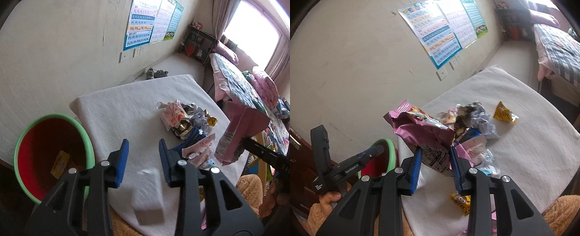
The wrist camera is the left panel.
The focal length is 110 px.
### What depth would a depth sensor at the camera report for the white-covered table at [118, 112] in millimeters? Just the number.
315

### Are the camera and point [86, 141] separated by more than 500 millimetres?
No.

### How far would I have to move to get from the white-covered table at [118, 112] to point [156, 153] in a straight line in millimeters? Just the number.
154

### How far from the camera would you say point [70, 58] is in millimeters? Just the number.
385

